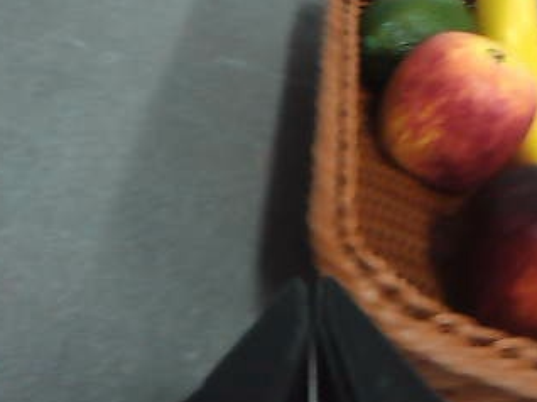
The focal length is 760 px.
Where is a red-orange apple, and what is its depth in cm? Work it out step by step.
Position in the image: (456, 108)
Edges: (414, 174), (498, 48)
Size in the image = sqrt((498 - 414)^2 + (174 - 48)^2) = 151 px
Actual size ≈ 7.0 cm
Depth = focal length * actual size / size in the image = 760 * 7.0 / 151 = 35.2 cm
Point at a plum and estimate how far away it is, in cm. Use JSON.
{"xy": [529, 249], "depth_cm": 28.1}
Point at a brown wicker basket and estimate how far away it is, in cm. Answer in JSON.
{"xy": [385, 237], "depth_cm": 32.7}
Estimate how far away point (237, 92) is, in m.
0.38
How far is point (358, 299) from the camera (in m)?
0.22
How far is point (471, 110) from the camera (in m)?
0.34
